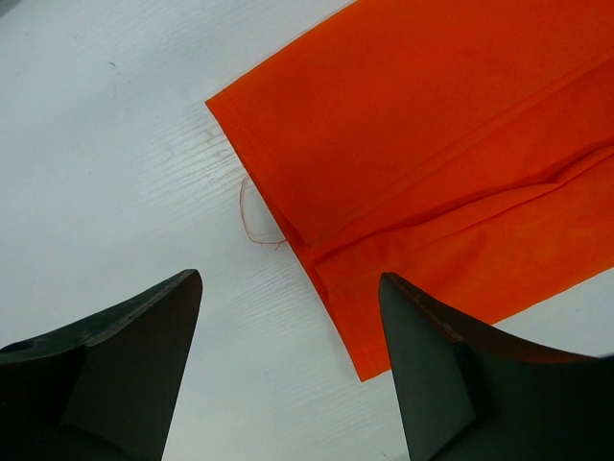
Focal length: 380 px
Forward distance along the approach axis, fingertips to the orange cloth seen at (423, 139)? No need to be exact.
128 mm
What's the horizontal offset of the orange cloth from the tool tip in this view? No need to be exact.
86 mm right
